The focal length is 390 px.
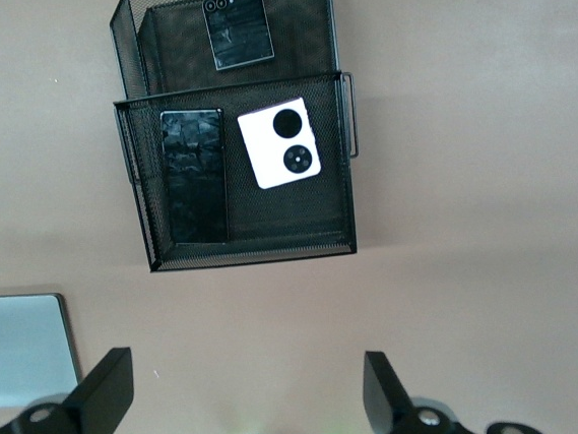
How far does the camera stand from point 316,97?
443 mm

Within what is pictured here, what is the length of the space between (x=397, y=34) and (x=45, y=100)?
517 millimetres

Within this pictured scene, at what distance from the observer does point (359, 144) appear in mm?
567

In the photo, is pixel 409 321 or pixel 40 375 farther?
pixel 40 375

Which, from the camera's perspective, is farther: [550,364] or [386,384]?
[550,364]

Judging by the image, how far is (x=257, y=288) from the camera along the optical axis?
63.1cm

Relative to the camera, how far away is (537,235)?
58.8 centimetres

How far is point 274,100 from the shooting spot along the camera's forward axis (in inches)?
17.21

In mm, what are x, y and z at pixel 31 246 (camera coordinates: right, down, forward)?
(-423, 48, 630)

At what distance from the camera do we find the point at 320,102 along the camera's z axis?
449 millimetres

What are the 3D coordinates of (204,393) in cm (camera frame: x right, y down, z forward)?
(-14.8, 31.1, 68.4)

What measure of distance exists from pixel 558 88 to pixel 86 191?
27.47 inches

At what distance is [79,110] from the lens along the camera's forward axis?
22.56 inches

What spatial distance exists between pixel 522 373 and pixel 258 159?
22.16 inches

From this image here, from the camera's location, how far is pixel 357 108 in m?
0.558

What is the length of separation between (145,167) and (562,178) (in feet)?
1.872

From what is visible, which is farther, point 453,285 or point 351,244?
point 453,285

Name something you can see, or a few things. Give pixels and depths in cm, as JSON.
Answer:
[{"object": "small squarish black phone", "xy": [237, 28], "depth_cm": 46.3}, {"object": "long black phone", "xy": [195, 175], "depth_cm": 44.9}, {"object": "lavender-white phone", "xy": [277, 142], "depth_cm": 42.8}]
